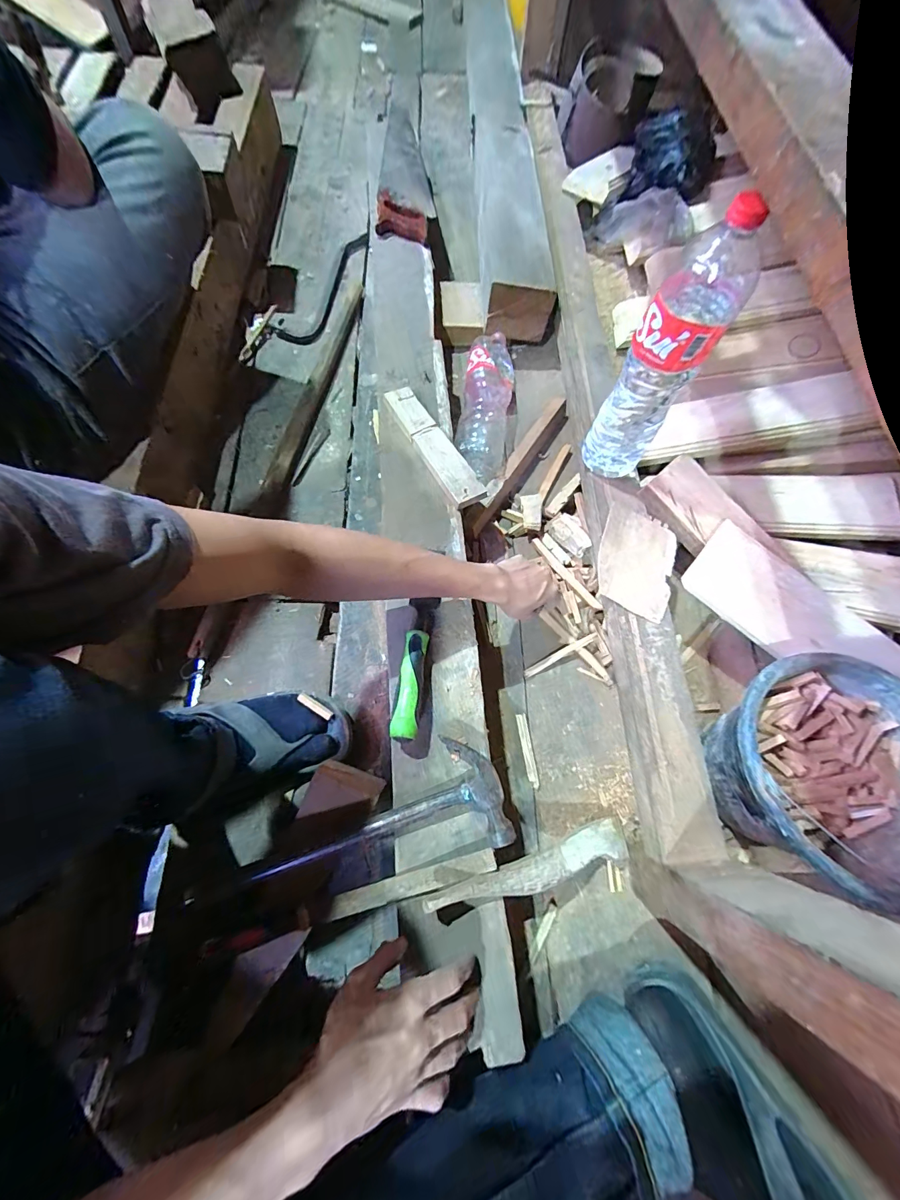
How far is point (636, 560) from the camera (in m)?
0.55
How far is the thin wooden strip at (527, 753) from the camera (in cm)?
56.5
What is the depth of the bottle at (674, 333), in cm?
48.2
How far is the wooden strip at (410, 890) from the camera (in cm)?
41.5
